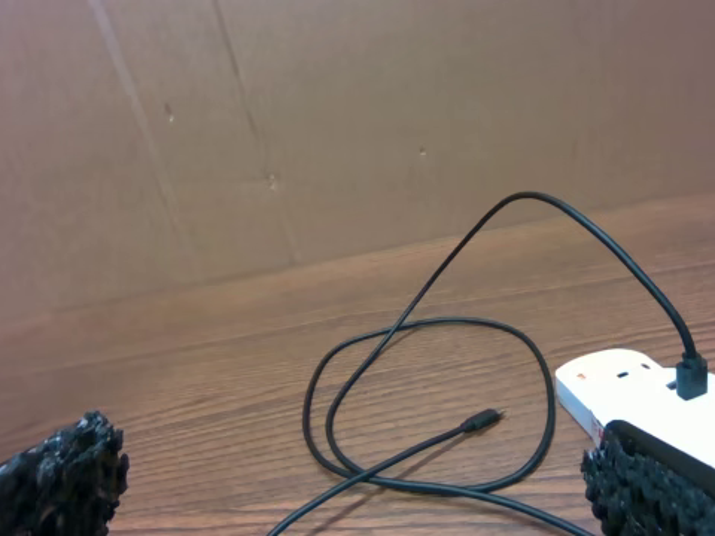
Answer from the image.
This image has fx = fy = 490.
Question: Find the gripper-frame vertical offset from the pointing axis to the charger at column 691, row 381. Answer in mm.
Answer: 79 down

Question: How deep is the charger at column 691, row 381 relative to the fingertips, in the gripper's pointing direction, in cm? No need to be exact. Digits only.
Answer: 12

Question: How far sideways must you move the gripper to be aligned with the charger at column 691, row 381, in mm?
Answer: 160 right

